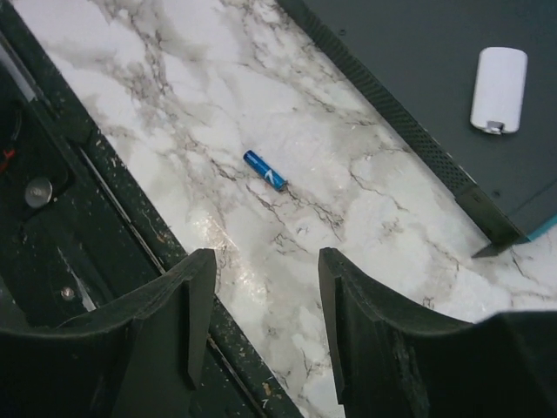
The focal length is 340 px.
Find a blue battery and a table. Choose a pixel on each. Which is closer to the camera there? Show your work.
Blue battery: at (265, 170), depth ≈ 28.0 cm
Table: at (218, 70), depth ≈ 31.4 cm
Comparison: 28.0 < 31.4
Answer: blue battery
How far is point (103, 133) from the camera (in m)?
0.328
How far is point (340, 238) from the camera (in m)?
0.268
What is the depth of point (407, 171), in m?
0.266
